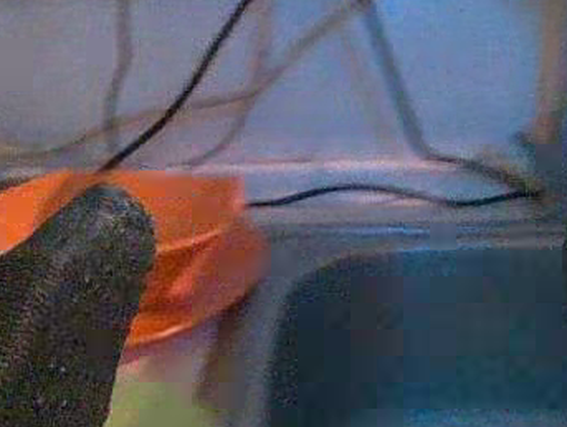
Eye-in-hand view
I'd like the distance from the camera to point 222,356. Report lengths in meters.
~0.373 m
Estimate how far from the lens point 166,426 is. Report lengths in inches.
~11.5 in
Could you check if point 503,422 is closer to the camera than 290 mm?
no
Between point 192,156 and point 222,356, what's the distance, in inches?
~10.4 in
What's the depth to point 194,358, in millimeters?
~371 mm
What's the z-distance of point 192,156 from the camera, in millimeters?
~598 mm
